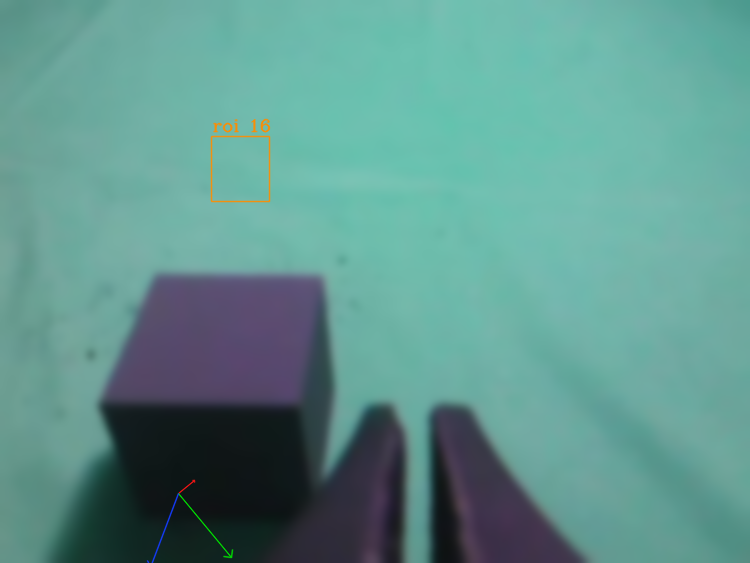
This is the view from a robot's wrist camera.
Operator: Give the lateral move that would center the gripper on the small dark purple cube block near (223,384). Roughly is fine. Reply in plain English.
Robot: The lateral shift required before the jaws line up with the small dark purple cube block near (223,384) is 50 millimeters to the left.
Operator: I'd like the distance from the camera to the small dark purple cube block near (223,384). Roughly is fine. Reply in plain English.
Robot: The small dark purple cube block near (223,384) sits 219 millimeters from the camera.
